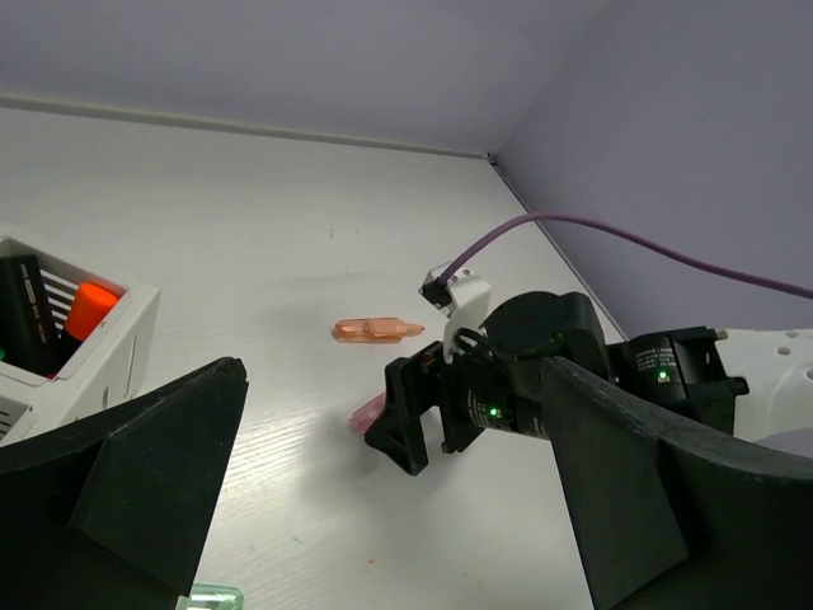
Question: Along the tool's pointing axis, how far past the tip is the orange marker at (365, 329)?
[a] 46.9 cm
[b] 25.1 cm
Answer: b

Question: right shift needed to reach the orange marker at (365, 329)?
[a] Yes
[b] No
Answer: b

